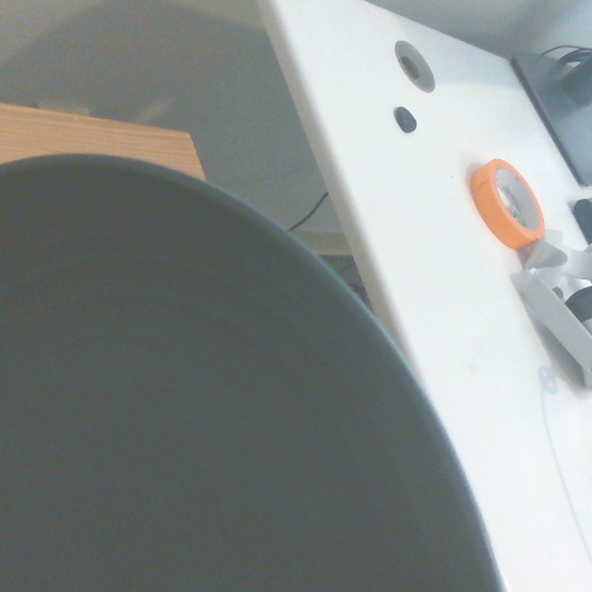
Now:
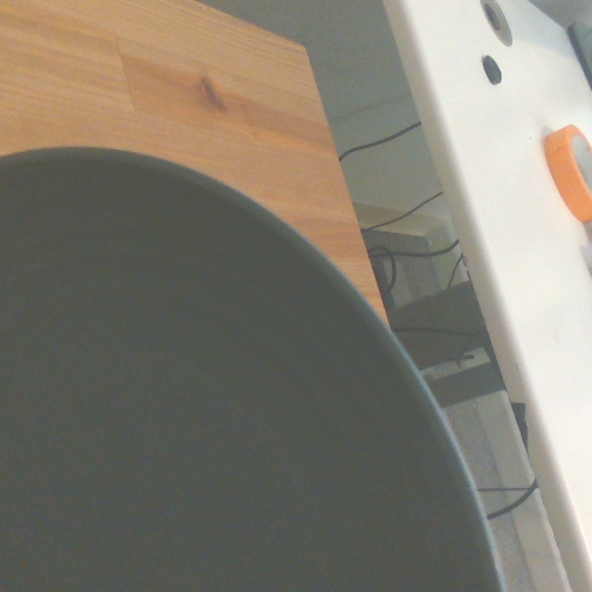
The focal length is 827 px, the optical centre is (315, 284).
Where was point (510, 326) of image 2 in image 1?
[414, 363]
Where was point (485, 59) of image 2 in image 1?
[398, 111]
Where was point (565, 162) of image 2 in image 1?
[488, 196]
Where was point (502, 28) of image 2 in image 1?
[422, 76]
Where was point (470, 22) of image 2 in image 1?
[382, 77]
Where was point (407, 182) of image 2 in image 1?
hidden
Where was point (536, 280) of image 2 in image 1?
[451, 314]
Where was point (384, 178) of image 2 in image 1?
hidden
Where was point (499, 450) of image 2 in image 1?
hidden
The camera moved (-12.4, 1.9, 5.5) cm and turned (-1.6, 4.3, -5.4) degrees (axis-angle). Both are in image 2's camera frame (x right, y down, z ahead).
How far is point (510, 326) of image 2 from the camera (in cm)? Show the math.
Same point in image 1: (414, 363)
Lens distortion: small
With the camera's turn undone = (414, 363) rotated by (1.6, -4.3, 5.4) degrees = (345, 345)
Disparity in x = 345 - 510 = -165 px
Pixels from centre = 345 - 315 = 30 px
Depth = (focal length * move right - pixels from centre * move ahead) / disparity = (827 * (-12.4) - 30 * 5.5) / (-165) = (-10254.8 - 165) / (-165) = -10419.8 / (-165) = 63.2 cm
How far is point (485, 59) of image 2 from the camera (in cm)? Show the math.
Same point in image 1: (398, 111)
Lens distortion: small
With the camera's turn undone = (398, 111) rotated by (1.6, -4.3, 5.4) degrees = (353, 93)
Disparity in x = 353 - 485 = -132 px
Pixels from centre = 353 - 315 = 38 px
Depth = (focal length * move right - pixels from centre * move ahead) / disparity = (827 * (-12.4) - 38 * 5.5) / (-132) = (-10254.8 - 209) / (-132) = -10463.8 / (-132) = 79.3 cm
